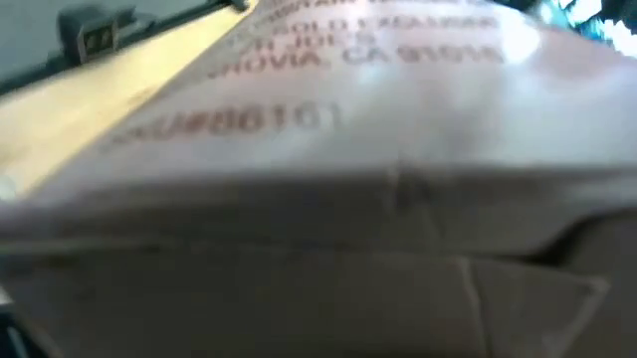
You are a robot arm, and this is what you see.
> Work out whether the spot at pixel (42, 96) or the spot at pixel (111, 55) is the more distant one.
The spot at pixel (111, 55).
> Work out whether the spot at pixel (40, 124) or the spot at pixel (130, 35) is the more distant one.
The spot at pixel (130, 35).
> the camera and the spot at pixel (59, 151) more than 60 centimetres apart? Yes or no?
No.
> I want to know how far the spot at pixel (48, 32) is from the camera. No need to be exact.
About 35 centimetres.
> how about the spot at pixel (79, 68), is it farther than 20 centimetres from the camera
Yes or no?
Yes.
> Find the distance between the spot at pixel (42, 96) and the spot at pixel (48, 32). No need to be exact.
About 8 centimetres.
